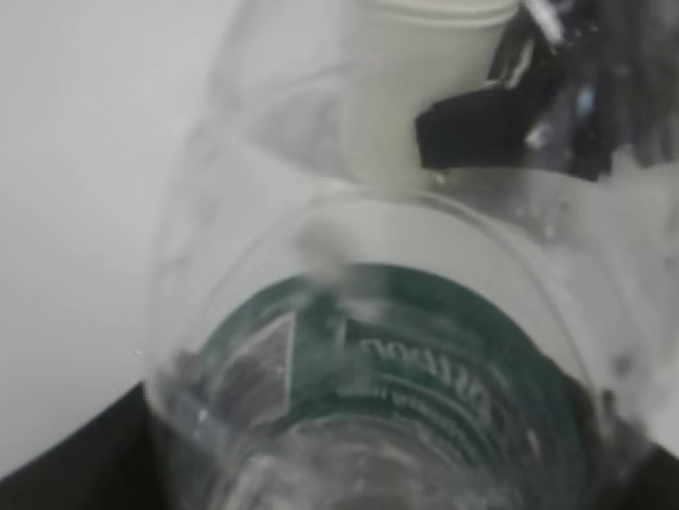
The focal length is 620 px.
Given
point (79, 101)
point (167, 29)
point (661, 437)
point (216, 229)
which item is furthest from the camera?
point (167, 29)

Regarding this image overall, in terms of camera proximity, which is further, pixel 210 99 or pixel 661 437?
pixel 210 99

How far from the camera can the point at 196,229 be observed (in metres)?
0.24

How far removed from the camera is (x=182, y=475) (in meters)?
0.11

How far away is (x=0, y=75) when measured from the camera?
309 mm

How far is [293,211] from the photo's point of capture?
0.816 ft

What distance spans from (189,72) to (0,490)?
0.947 ft

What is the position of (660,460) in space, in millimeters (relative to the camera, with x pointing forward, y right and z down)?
(86, 43, 28)

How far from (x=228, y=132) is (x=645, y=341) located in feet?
0.64

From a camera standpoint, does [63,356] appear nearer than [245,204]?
Yes

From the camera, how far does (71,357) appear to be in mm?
184

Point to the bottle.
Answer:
[431, 353]

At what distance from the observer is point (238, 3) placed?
421 mm

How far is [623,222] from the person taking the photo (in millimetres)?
266

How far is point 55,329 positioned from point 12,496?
128 millimetres

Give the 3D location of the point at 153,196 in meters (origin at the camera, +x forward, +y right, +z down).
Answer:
(0.246, -0.073, -0.023)

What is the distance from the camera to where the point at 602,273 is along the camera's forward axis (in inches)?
9.55

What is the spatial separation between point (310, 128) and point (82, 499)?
0.783 ft
